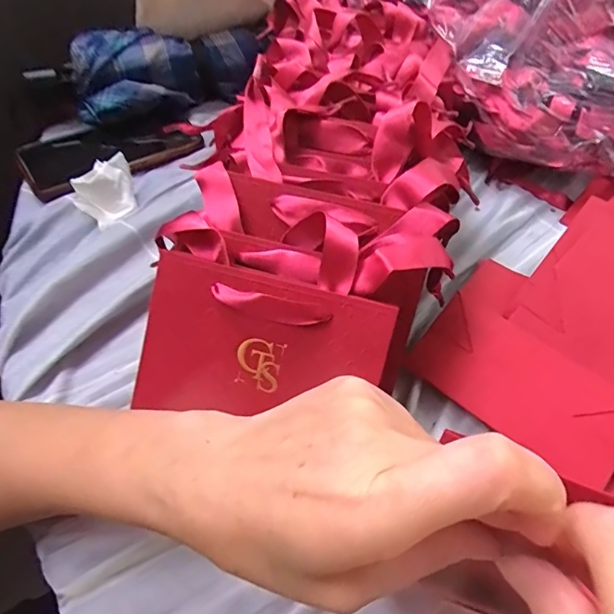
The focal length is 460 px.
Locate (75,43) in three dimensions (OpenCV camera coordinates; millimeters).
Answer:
(-221, -251, 440)

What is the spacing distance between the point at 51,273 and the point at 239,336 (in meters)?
0.19

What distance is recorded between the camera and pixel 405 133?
0.975 feet

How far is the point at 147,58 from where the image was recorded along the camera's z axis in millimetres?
456

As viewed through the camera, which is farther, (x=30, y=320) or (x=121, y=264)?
(x=121, y=264)

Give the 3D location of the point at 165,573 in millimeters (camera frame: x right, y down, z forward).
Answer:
(-77, 145, 251)

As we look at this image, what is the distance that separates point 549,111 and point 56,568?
0.50 m

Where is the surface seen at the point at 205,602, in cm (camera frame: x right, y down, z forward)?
(-5.4, 15.7, 24.6)

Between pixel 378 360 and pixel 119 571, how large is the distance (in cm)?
18.1

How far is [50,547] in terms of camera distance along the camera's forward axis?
252mm

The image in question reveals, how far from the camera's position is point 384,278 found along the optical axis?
254mm

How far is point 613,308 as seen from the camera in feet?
1.07

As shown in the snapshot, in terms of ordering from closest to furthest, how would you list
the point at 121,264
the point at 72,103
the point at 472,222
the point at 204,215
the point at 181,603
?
the point at 181,603
the point at 204,215
the point at 121,264
the point at 472,222
the point at 72,103

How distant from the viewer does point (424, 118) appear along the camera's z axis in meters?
0.30

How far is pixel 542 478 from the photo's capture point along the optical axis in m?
0.12

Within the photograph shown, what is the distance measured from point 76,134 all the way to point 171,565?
402mm

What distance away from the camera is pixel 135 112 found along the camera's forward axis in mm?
474

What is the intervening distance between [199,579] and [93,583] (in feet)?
0.18

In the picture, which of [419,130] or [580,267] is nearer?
[419,130]

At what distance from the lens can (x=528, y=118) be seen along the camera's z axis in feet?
1.43

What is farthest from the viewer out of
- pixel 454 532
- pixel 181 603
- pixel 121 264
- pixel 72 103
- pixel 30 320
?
pixel 72 103

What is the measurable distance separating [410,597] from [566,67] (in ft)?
1.53

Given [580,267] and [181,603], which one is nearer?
[181,603]
